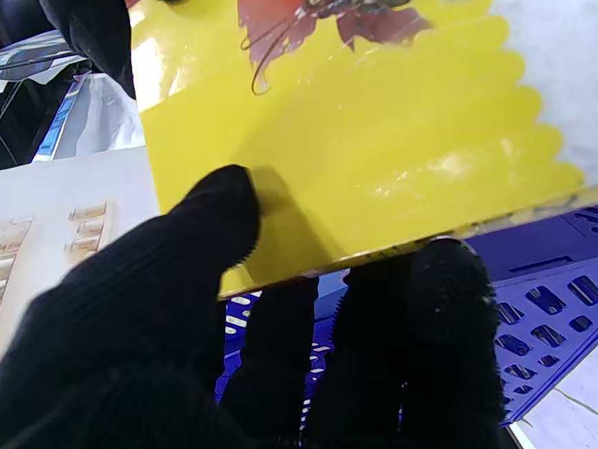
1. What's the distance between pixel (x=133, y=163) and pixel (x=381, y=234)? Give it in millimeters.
1132 mm
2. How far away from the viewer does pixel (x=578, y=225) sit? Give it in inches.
8.1 in
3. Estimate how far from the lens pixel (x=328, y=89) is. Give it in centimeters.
10.6 cm
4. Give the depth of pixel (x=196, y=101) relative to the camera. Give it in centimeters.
12.4 cm
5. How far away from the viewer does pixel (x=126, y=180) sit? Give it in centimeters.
103.0 cm
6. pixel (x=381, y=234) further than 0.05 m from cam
yes
